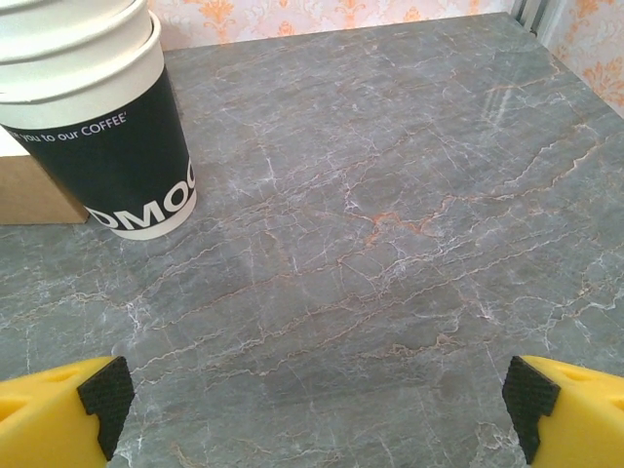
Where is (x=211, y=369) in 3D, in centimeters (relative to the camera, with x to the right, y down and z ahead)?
(-5.2, 6.8, 18.6)

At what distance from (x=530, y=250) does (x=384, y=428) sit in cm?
13.3

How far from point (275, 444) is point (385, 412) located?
51 millimetres

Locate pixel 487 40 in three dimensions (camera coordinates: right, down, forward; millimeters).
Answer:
(170, -189, 375)

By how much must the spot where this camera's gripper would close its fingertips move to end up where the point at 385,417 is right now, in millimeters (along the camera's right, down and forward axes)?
(31, 48, 76)

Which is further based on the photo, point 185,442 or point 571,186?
point 571,186

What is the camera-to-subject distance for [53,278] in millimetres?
223

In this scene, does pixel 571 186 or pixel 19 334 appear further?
pixel 571 186

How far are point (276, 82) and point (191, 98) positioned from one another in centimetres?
7.6

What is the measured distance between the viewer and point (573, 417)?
7.0 cm

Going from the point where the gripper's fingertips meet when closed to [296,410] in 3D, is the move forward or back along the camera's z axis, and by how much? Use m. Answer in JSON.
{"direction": "forward", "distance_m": 0.079}

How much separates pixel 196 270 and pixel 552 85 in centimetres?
32.6

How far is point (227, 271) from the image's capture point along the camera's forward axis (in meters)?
0.22

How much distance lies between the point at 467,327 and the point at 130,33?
0.20 meters

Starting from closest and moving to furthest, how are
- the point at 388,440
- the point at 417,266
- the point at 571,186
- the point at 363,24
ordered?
the point at 388,440
the point at 417,266
the point at 571,186
the point at 363,24

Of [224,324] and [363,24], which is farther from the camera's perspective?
[363,24]

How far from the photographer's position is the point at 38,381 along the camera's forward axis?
7.7cm

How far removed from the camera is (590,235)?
0.738 feet

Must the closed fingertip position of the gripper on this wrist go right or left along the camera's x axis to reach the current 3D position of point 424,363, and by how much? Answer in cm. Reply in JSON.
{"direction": "right", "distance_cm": 5.2}

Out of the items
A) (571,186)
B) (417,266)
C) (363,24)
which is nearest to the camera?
(417,266)

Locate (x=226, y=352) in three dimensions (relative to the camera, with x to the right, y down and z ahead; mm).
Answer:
(-45, 61, 191)

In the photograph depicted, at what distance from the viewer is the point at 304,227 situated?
0.24 metres

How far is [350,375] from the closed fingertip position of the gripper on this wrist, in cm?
9.6

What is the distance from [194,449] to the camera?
0.540 feet

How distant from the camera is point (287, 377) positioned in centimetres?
18.2

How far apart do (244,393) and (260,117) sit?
216mm

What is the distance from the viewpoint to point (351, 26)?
42.8cm
